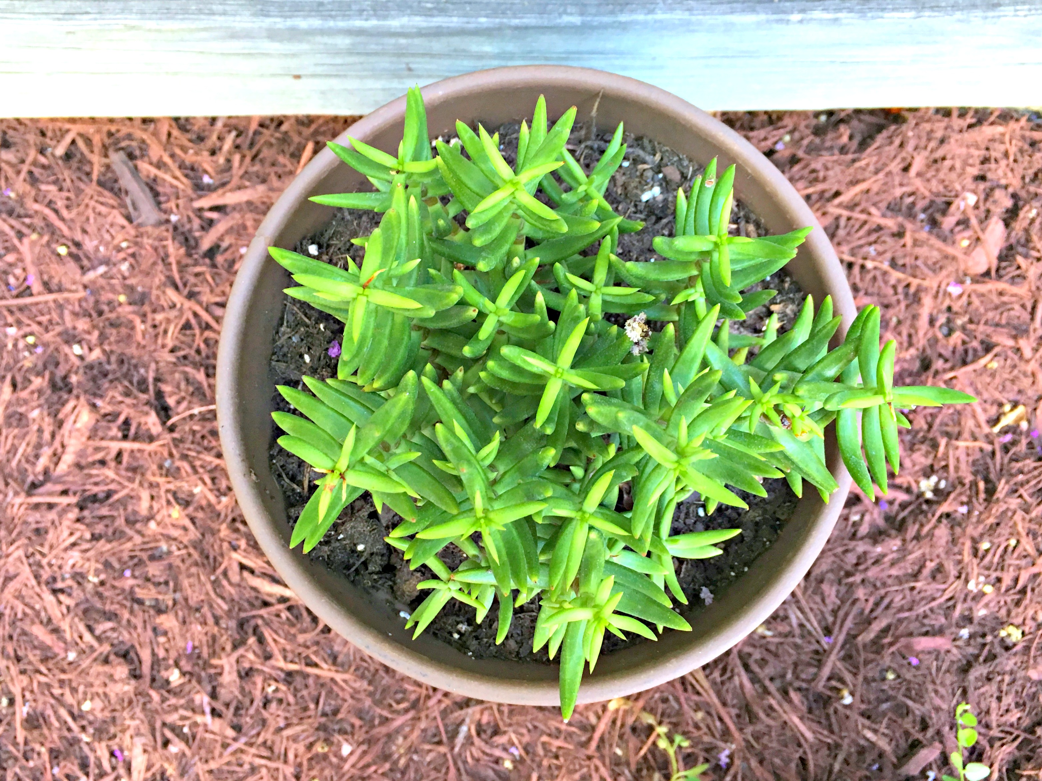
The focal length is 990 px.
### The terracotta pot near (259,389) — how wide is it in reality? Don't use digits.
Ten inches.

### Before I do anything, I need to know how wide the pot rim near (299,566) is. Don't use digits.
Ten inches.

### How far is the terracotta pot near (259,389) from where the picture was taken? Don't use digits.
Sixteen inches.

